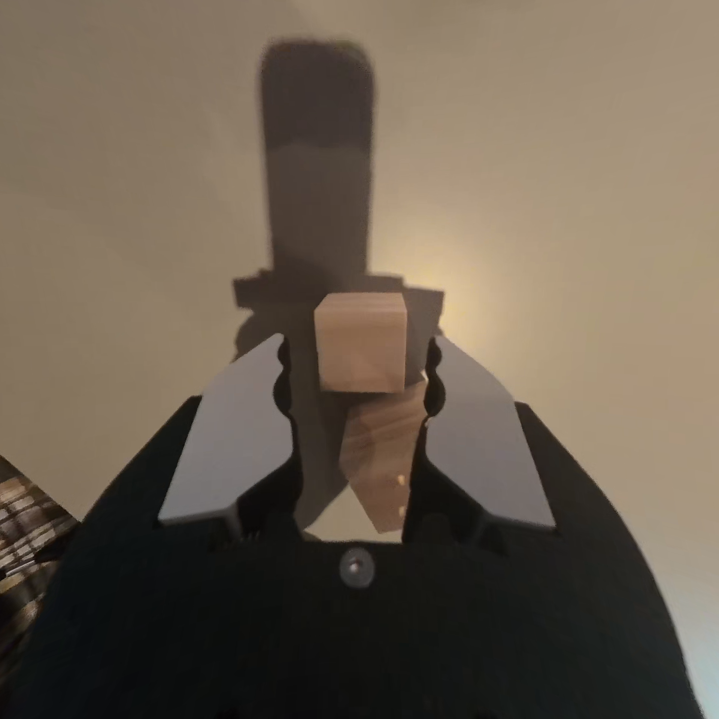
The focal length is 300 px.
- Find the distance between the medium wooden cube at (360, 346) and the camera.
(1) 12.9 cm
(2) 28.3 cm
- 1
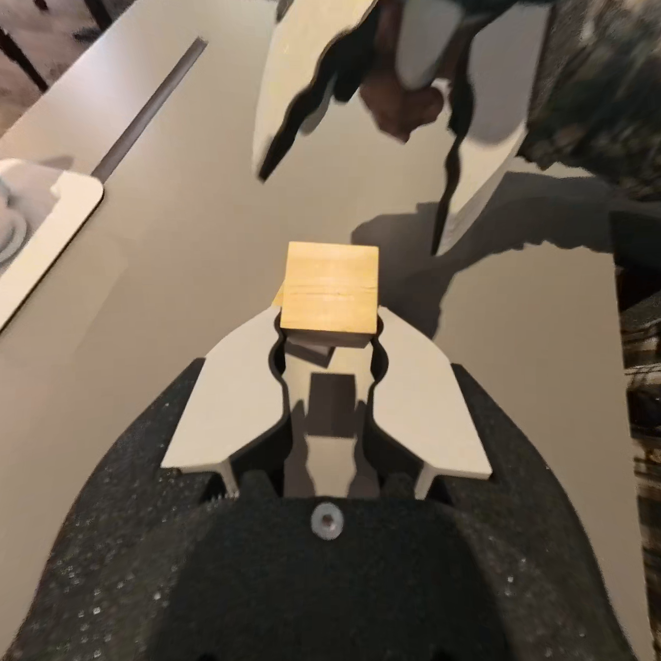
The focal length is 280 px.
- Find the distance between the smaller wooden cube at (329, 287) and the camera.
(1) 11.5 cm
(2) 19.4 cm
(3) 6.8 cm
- 1
